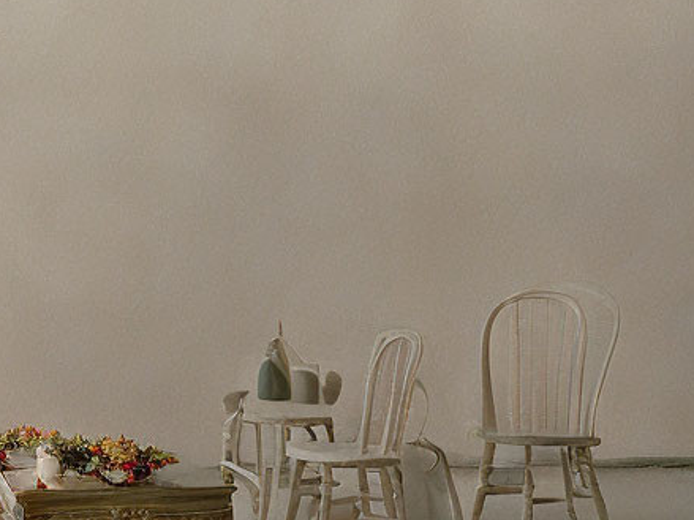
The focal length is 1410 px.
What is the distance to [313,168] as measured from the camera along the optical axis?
27.1 ft

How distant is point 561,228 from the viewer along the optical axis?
27.6 feet

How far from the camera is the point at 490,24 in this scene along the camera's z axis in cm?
834

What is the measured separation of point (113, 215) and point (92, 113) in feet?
1.99

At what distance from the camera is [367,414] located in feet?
17.2

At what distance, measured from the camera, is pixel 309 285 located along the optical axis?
8.28 m

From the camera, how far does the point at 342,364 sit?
8.28 m

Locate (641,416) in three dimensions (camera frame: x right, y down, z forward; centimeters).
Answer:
(175, 93, 842)

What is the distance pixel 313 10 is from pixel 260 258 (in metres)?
1.49

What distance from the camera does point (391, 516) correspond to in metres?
5.46

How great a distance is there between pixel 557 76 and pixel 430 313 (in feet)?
5.22

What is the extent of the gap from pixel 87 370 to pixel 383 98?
235cm

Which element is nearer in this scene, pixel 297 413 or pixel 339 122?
pixel 297 413

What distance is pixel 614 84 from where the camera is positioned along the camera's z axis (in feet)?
27.6

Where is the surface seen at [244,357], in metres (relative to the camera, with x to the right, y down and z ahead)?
(-0.60, 0.58, 8.23)

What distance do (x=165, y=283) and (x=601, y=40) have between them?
2954mm

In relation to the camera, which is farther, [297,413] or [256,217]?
[256,217]

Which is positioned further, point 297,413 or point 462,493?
point 462,493

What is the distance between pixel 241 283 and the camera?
27.0 ft

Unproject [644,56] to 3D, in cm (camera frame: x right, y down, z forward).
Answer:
(176, -121, 842)

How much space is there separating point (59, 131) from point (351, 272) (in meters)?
1.89
